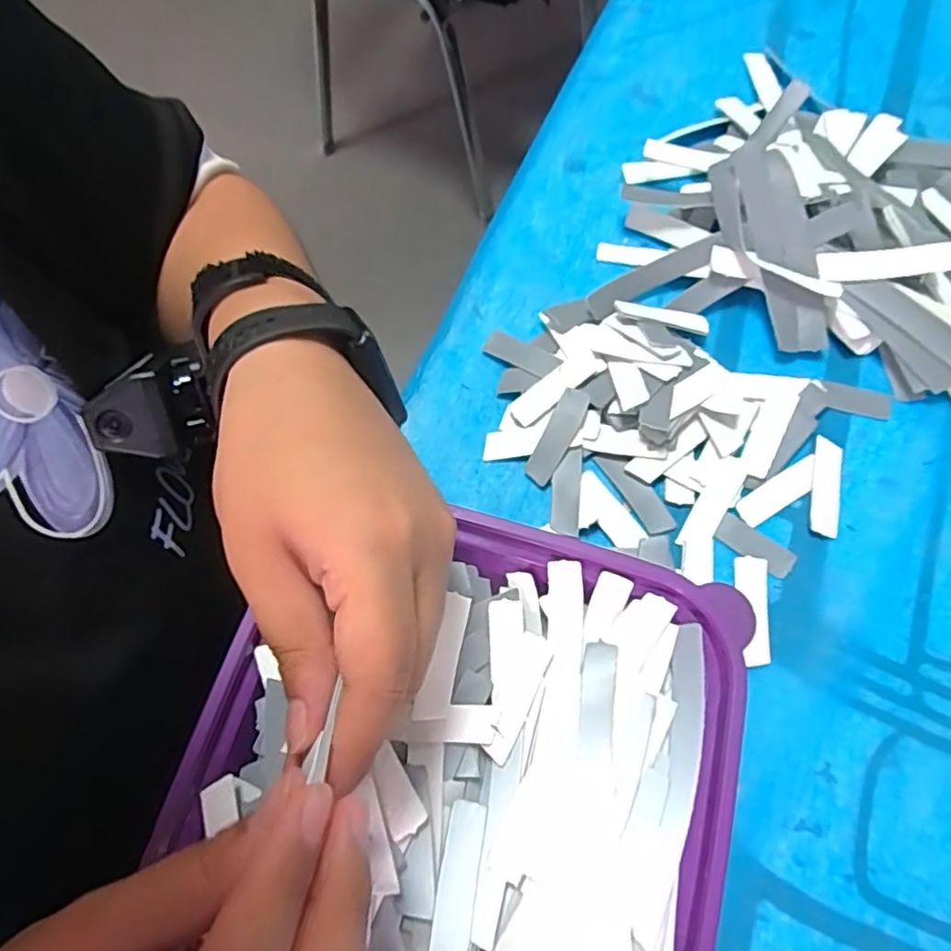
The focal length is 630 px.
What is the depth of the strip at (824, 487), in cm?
29.6
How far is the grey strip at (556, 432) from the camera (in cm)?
30.1
